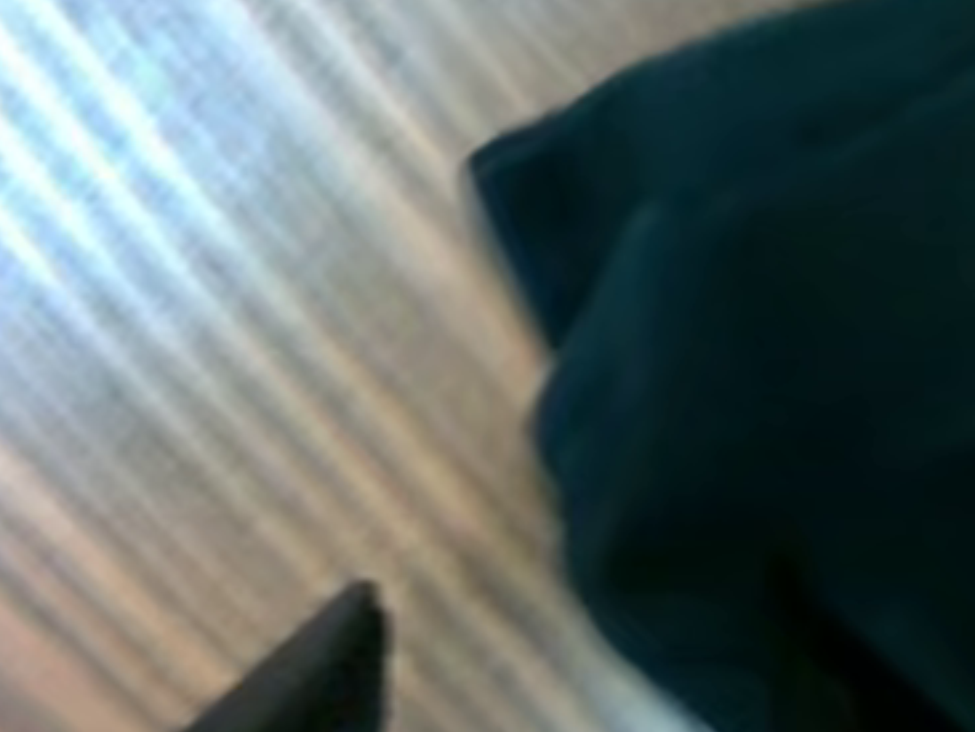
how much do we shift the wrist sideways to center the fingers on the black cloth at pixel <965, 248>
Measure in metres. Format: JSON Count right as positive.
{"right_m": 0.040}
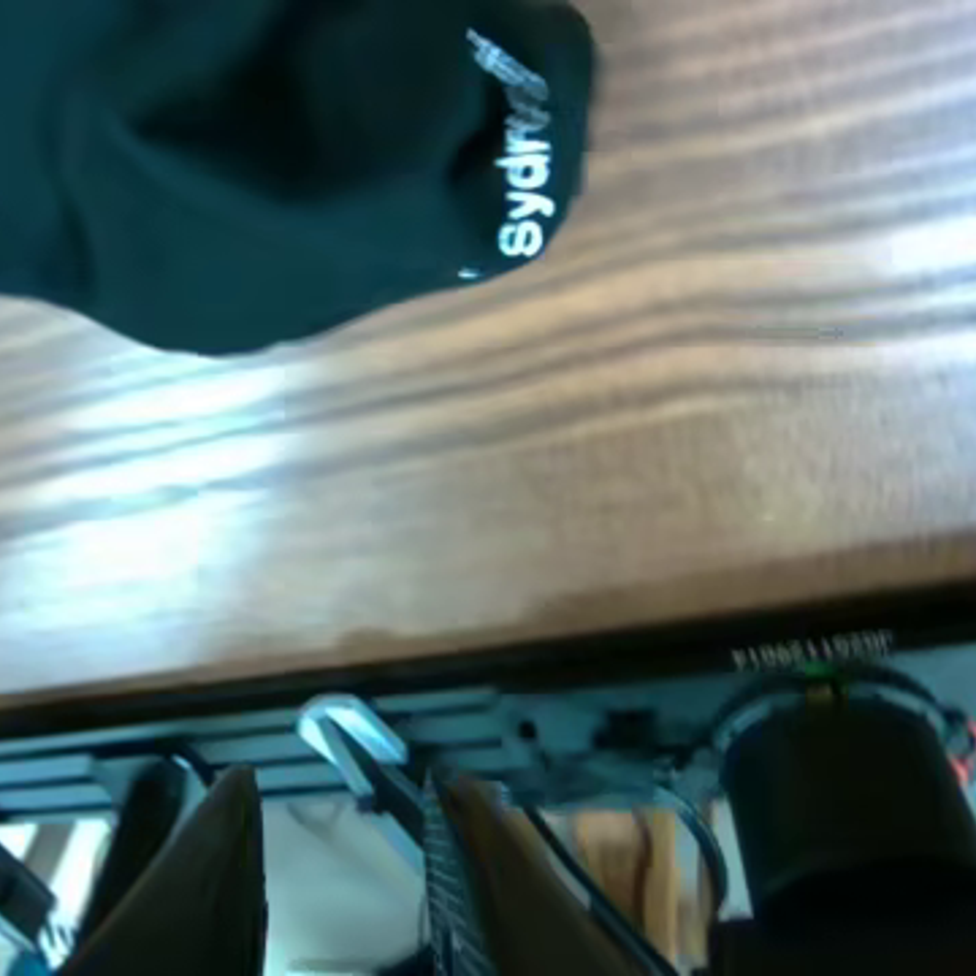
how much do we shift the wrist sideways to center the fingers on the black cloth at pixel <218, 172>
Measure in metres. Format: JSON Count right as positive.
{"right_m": -0.033}
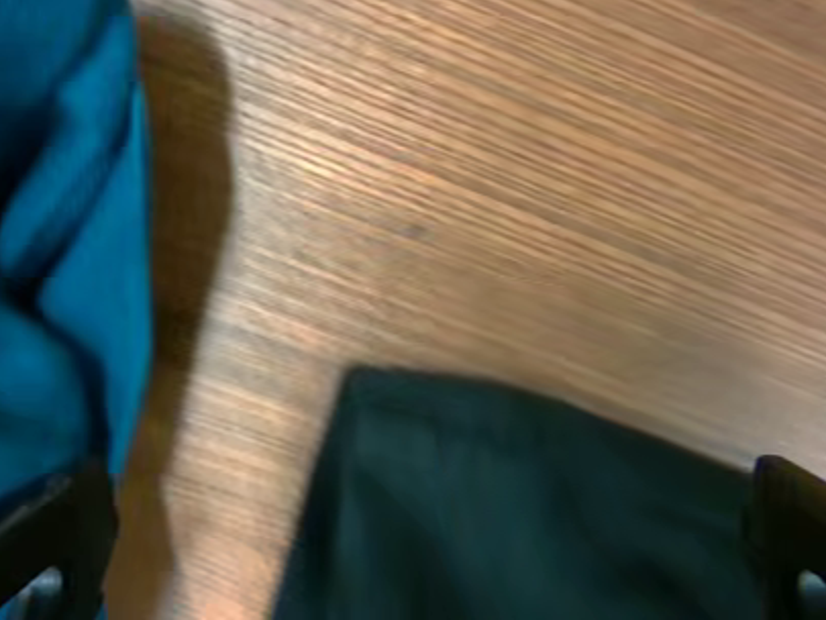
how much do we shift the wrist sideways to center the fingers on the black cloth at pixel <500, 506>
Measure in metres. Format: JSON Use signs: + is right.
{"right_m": 0.017}
